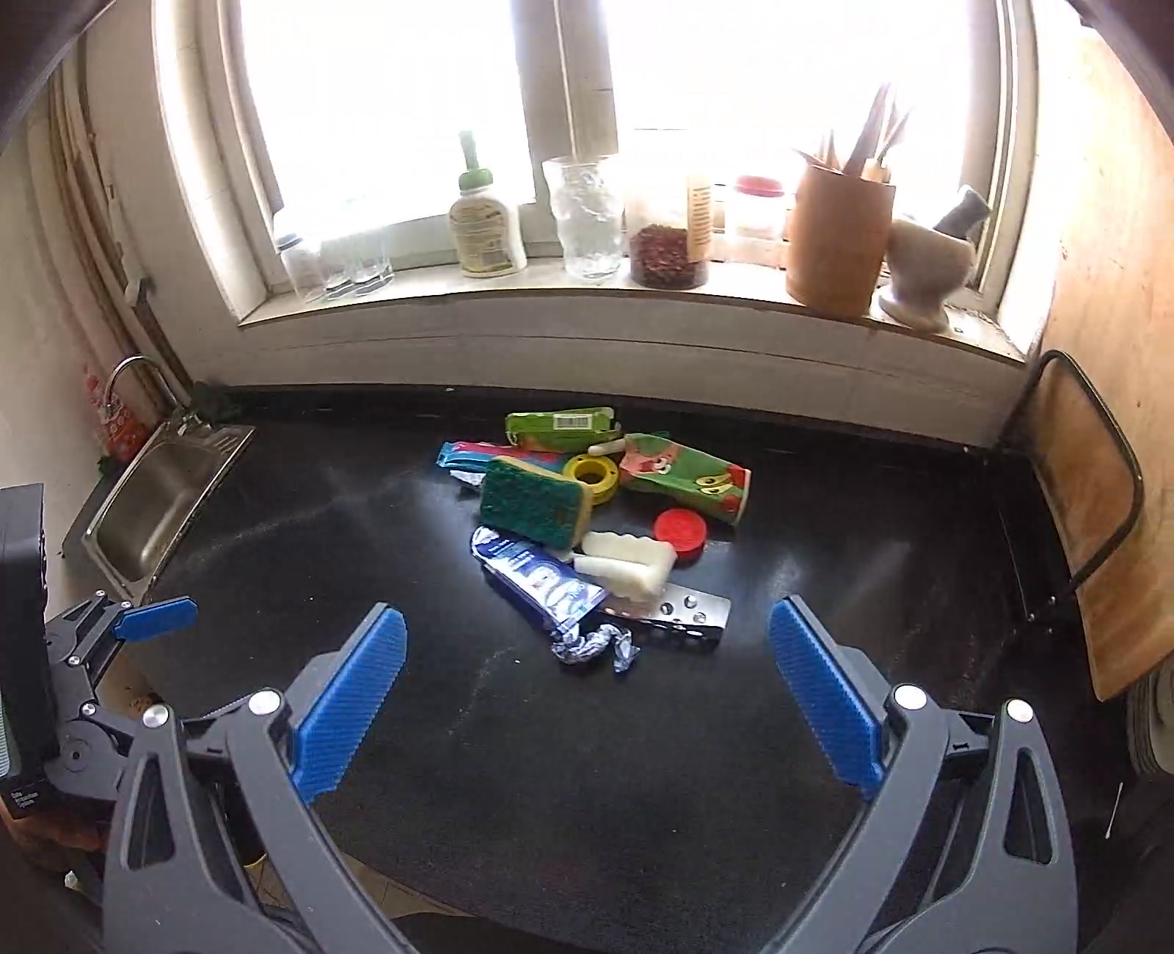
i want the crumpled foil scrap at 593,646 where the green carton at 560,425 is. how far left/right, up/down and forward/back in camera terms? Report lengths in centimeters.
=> 3.2 cm to the left, 18.2 cm up, 13.9 cm forward.
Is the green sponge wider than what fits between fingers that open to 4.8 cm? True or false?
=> True.
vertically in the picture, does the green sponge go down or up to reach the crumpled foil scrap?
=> Down.
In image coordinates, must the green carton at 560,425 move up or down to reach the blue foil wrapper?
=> Down.
